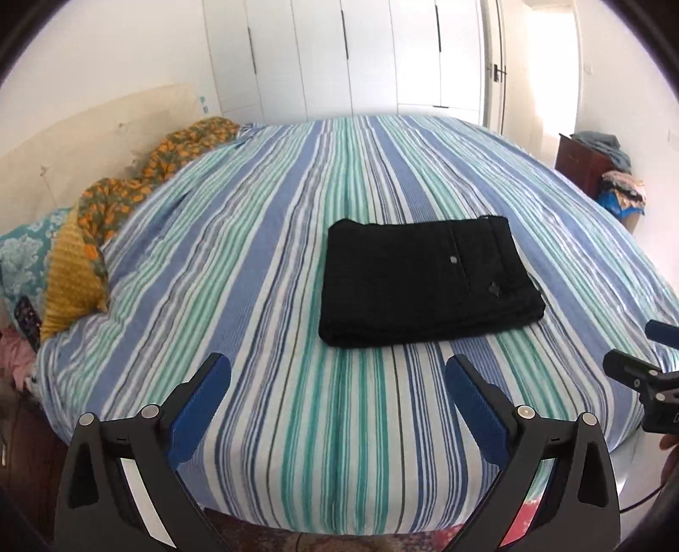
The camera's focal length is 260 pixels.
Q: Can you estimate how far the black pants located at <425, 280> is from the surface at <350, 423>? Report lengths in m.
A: 0.224m
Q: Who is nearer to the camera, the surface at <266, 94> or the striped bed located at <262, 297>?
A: the striped bed located at <262, 297>
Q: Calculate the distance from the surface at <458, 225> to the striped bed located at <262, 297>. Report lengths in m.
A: 0.367m
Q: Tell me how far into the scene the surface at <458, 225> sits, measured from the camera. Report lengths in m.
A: 0.436m
